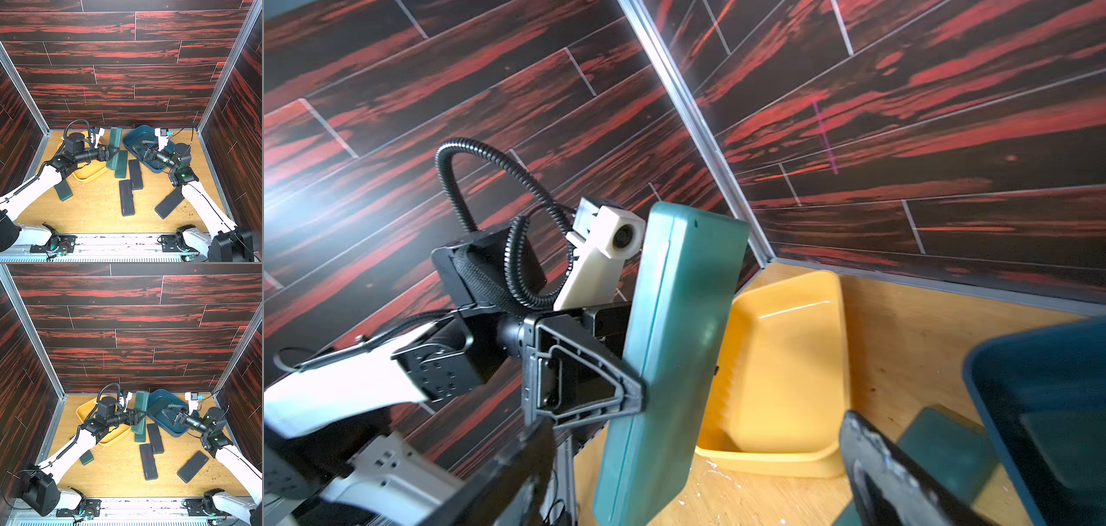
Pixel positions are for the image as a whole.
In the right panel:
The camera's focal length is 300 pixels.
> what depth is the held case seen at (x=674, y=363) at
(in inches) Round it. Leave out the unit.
7
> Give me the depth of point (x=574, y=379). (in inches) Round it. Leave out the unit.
7
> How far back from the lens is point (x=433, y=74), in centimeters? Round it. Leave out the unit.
57
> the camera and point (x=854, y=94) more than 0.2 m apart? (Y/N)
Y
